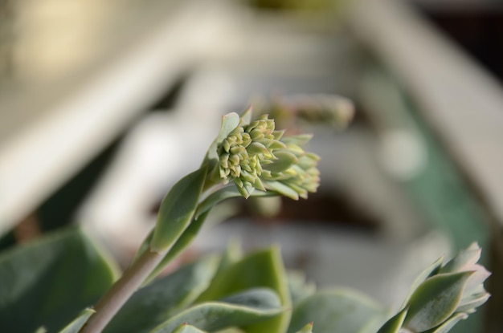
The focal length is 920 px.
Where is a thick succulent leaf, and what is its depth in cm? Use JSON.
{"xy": [177, 210], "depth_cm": 30.5}
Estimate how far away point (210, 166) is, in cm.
30.4
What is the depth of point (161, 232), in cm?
30.3
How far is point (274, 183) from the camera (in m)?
0.310
